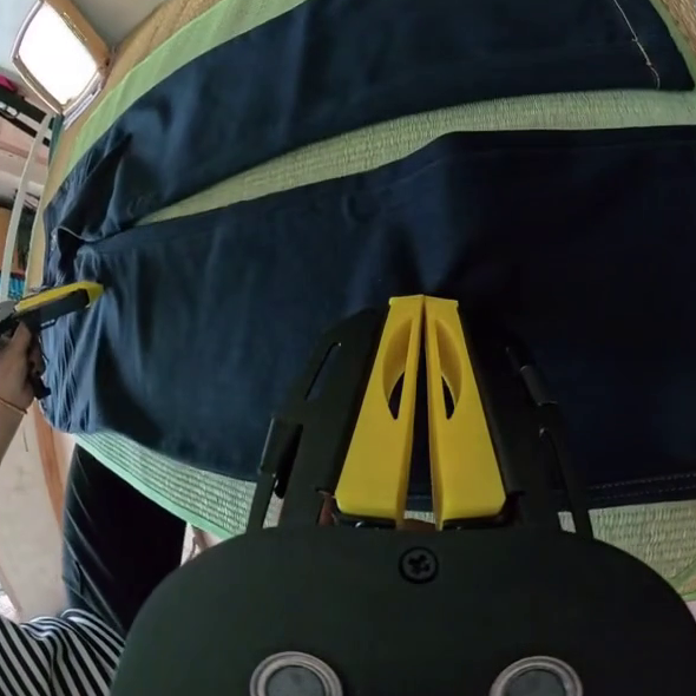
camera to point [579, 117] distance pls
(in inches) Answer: 4.8 in.
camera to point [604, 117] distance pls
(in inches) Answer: 4.5 in.
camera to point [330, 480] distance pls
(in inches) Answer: 2.7 in.
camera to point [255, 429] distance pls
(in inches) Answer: 8.5 in.
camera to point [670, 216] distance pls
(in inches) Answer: 4.0 in.
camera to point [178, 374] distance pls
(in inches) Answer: 10.1 in.
